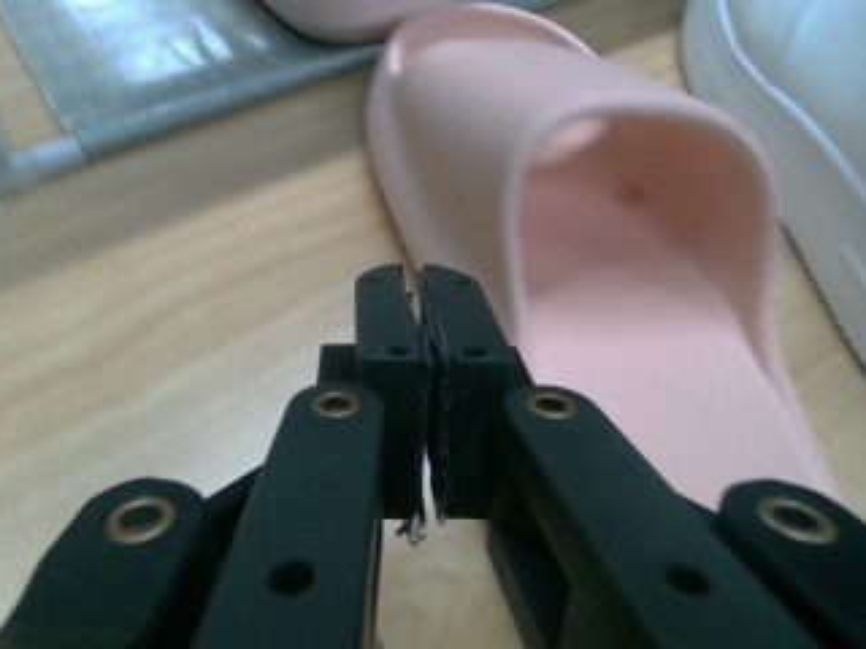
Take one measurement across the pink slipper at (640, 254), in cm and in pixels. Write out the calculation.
Real size ≈ 18.9 cm
Edge pixels: (384, 56), (784, 366)
Apparent size = √((784 - 384)² + (366 - 56)²) = 506 px
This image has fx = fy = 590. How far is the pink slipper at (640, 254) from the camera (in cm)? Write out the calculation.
Depth = focal length · real size / apparent size = 590 · 18.9 / 506 = 22.0 cm
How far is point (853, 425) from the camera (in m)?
0.195
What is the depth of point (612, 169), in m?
0.217
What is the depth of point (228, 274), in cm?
20.7
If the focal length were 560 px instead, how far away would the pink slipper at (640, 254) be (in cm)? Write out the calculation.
Depth = focal length · real size / apparent size = 560 · 18.9 / 506 = 20.9 cm
